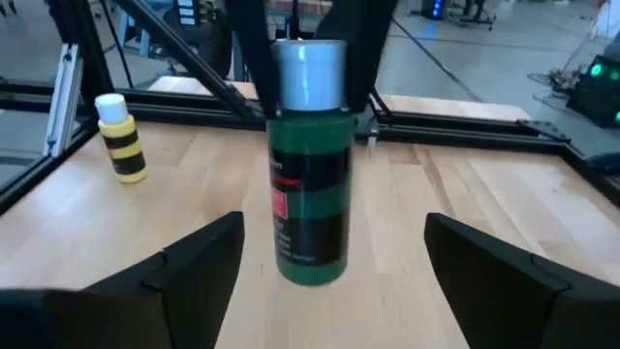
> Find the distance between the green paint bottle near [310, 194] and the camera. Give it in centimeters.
~11.6 cm.
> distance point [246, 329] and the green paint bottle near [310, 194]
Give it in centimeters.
~17.8 cm.
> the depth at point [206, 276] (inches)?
~3.0 in.
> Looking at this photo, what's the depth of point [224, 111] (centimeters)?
~49.4 cm.
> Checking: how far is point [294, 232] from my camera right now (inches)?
~4.9 in.
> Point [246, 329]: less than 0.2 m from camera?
No.
